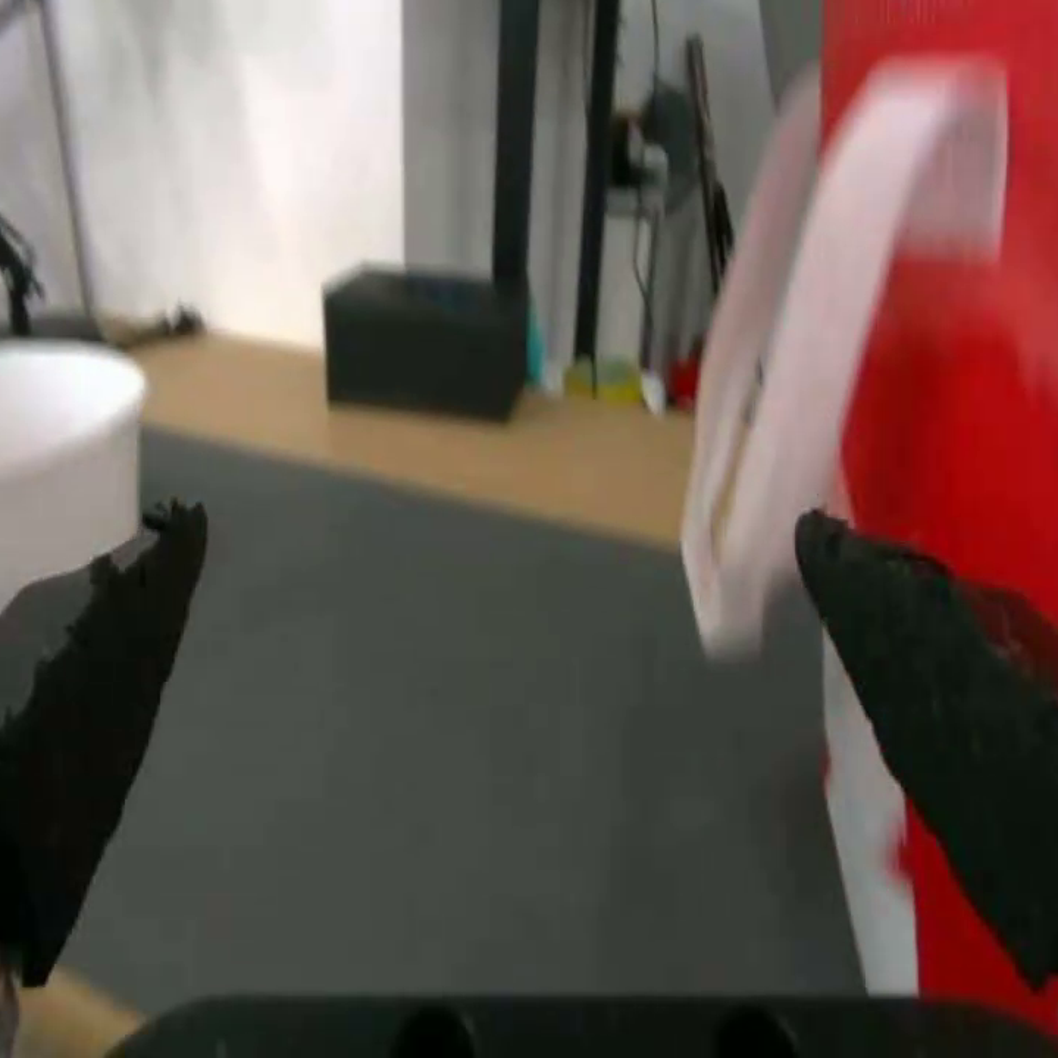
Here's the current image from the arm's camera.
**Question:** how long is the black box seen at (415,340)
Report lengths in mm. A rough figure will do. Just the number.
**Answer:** 216

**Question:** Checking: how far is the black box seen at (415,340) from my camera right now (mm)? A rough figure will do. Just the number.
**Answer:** 744

